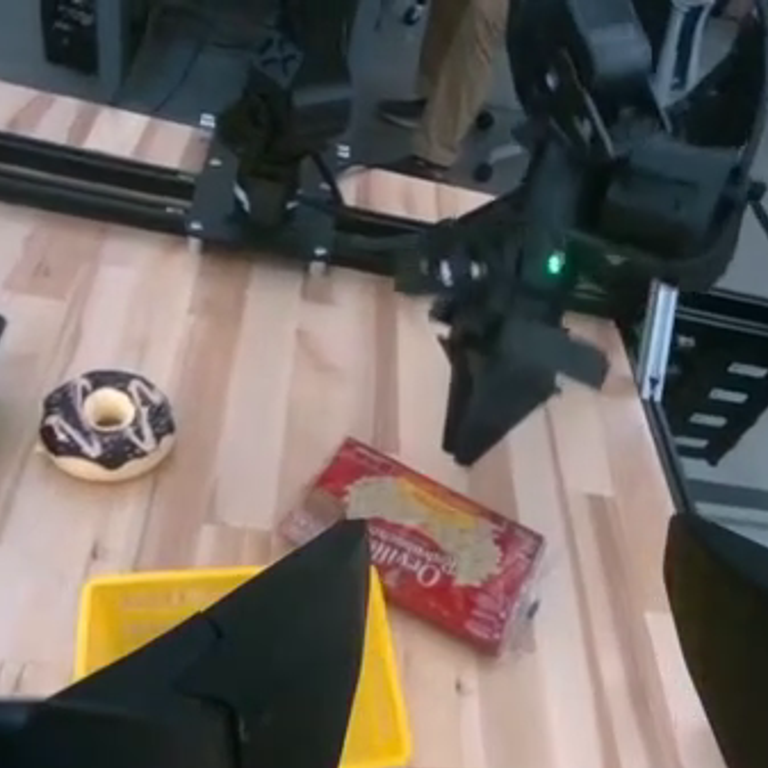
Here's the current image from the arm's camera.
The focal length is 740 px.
If the wrist camera were remounted upside down, on which side of the gripper would the donut show up in its photos, left or right?
right
Seen from the wrist camera, if a straight sideways move brings the gripper against the donut, which side of the donut, left or right, stays untouched?
left
